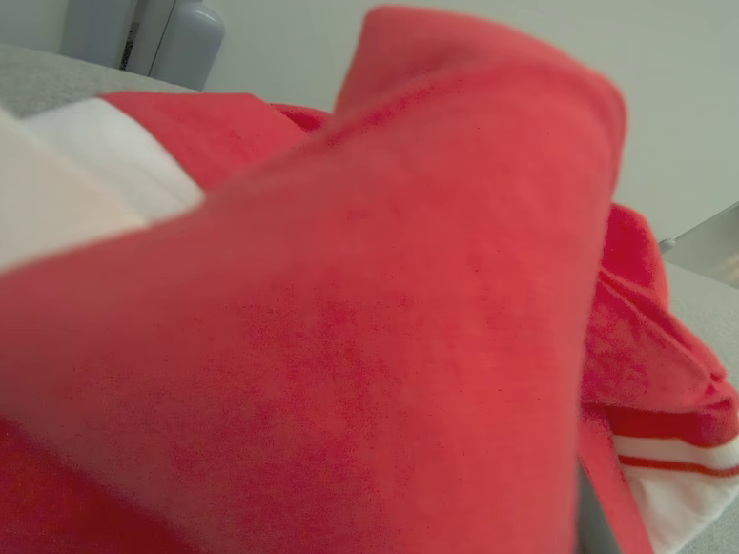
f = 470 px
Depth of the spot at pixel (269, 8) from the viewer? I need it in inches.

About 16.4 inches from the camera.

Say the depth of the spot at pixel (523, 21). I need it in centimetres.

It's about 43.6 centimetres away.

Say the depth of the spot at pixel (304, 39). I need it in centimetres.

The depth is 44.3 centimetres.

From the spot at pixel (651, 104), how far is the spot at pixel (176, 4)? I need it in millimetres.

Around 520 millimetres, point to point.

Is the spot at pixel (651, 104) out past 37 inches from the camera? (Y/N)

N

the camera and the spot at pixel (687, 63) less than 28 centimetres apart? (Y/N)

N

